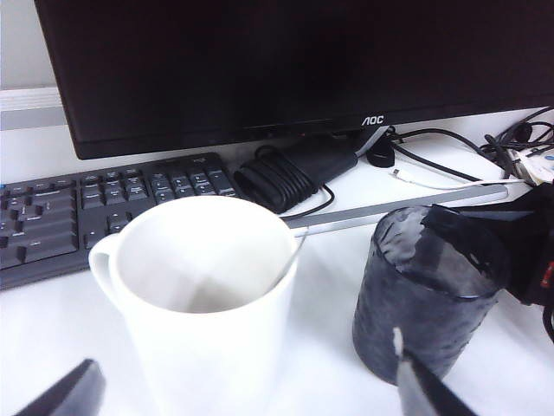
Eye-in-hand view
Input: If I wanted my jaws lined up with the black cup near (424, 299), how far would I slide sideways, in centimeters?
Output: right 8.0
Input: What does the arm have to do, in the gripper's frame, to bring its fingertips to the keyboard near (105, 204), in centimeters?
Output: left 16.1, down 9.5 and forward 25.9
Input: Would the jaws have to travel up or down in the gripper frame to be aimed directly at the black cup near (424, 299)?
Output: down
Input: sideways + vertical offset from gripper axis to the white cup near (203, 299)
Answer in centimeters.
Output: left 4.2 and down 8.7
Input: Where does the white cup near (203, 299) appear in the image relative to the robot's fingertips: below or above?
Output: Above
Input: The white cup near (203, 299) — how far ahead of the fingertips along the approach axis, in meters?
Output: 0.120
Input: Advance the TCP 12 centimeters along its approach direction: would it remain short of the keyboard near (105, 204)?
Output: Yes
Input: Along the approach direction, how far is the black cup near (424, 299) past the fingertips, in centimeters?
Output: 9.0
